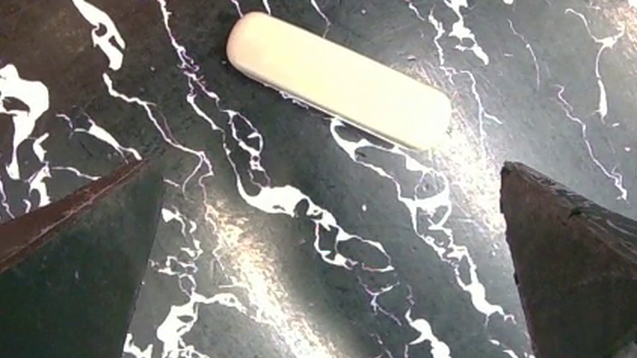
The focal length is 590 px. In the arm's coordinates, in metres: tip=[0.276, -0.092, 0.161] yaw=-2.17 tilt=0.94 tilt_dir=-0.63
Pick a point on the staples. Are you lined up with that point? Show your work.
Staples: at (337, 80)
Spot straight below the gripper: (316, 156)
Gap right in the image ≈ 0.008 m
Gap up in the image ≈ 0.033 m
Image right, in the arm's axes = (cos(yaw), sin(yaw)) = (cos(-2.17), sin(-2.17)) = (-0.564, -0.826)
Image up, in the arm's axes = (-sin(yaw), cos(yaw)) = (0.826, -0.564)
Move = gap right × image right + gap up × image up = 0.008 × (-0.564, -0.826) + 0.033 × (0.826, -0.564) = (0.023, -0.025) m
Goal = tip + move = (0.276, -0.092) + (0.023, -0.025) = (0.299, -0.117) m
Length of the move = √(0.023² + (-0.025)²) = 0.034 m
Lined up (within 0.02 m)? 0.034 ≥ 0.02, so no
